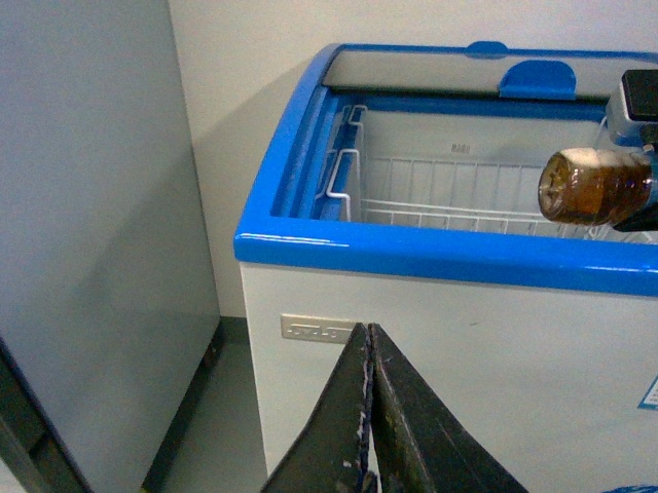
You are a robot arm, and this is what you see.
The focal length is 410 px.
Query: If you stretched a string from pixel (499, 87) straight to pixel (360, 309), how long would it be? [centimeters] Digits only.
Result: 33.3
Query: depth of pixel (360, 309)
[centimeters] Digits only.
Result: 29.7
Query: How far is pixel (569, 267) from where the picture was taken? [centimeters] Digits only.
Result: 25.7
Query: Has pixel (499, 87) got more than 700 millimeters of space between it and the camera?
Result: No.
